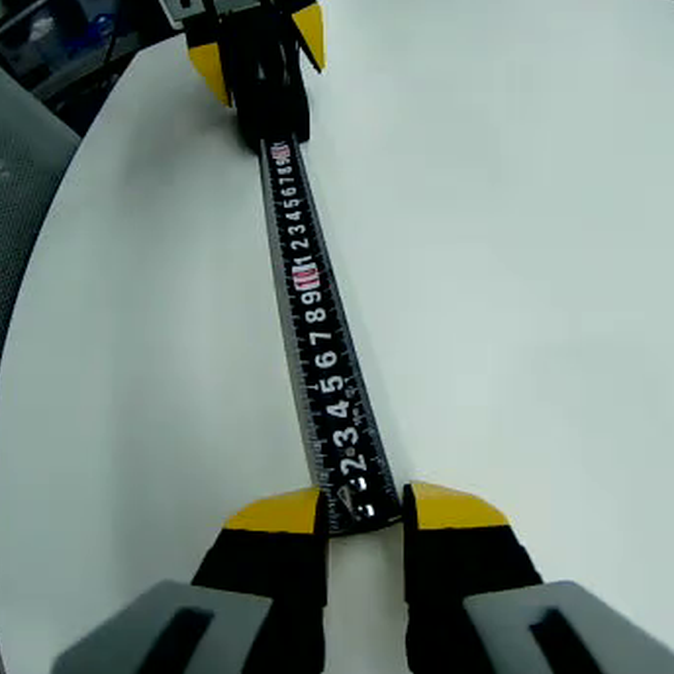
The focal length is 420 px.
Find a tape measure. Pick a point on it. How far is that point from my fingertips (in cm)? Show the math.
Where the fingertips would meet: pixel (382, 484), depth ~ 12.5 cm
Tape measure: pixel (347, 461), depth ~ 12.7 cm
Ahead = object depth - fingertip depth = 12.7 - 12.5 = 0.2 cm
Right of the fingertips ~ -1.1 cm
Down from the fingertips ~ -0.8 cm
Straight-line distance = sqrt(ahead**2 + right**2 + down**2) = sqrt(0.2**2 + (-1.1)**2 + (-0.8)**2) = 1.4 cm
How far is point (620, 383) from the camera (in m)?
0.143
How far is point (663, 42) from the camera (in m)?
0.365
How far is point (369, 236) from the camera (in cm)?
19.9
